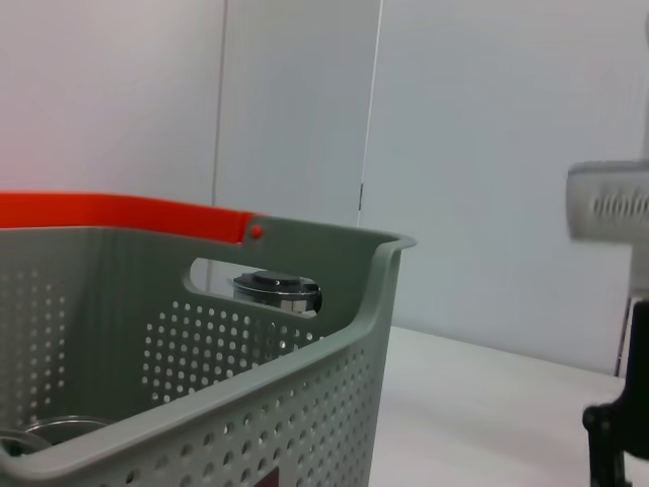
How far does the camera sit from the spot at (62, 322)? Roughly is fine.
17 inches.

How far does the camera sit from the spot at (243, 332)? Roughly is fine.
17 inches.

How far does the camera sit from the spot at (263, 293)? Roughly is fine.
22 inches.

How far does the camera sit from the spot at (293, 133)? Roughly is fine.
29 inches.

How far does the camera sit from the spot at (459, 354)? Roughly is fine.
32 inches.

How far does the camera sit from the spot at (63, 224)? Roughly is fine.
17 inches.

